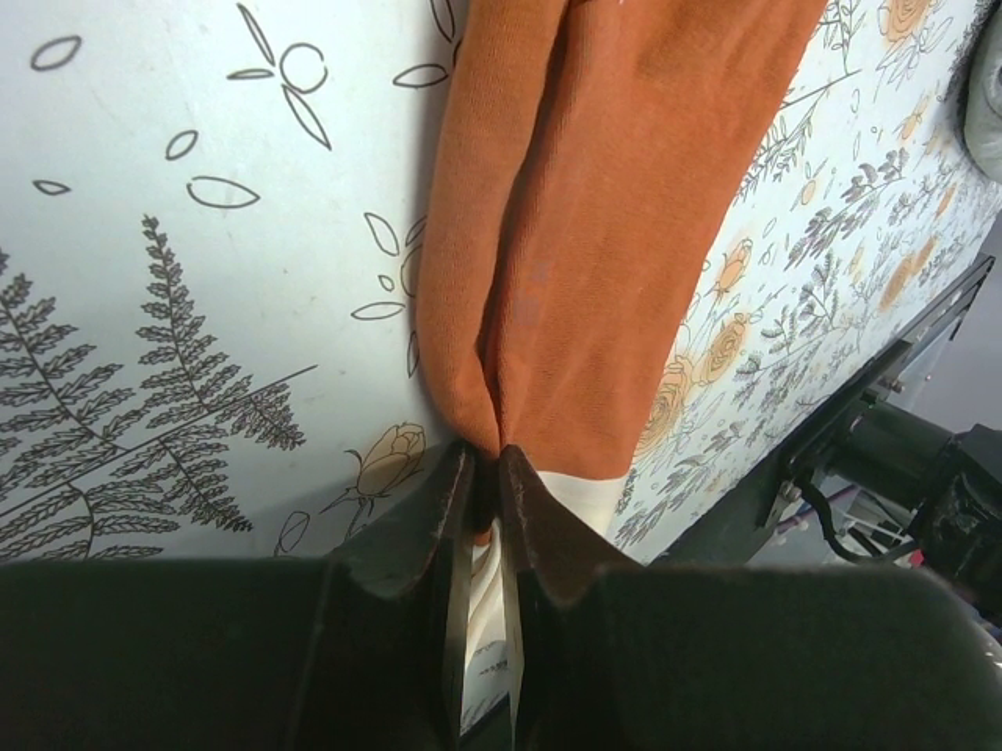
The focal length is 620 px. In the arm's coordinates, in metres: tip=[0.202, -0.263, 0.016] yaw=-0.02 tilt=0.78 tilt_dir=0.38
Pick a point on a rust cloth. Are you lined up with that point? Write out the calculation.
Rust cloth: at (606, 121)
Where the gripper would land if it went straight down: (470, 445)
Gap right in the picture ≈ 0.024 m
Gap up in the picture ≈ 0.074 m
Picture right, in the arm's axes = (cos(yaw), sin(yaw)) = (cos(-0.02), sin(-0.02)) = (1.000, -0.020)
Picture up, in the arm's axes = (-sin(yaw), cos(yaw)) = (0.020, 1.000)
Move = gap right × picture right + gap up × picture up = 0.024 × (1.000, -0.020) + 0.074 × (0.020, 1.000) = (0.025, 0.074) m
Target = tip + move = (0.202, -0.263) + (0.025, 0.074) = (0.227, -0.189) m
Length of the move = √(0.025² + 0.074²) = 0.078 m
Lined up (within 0.02 m)? 0.078 ≥ 0.02, so no
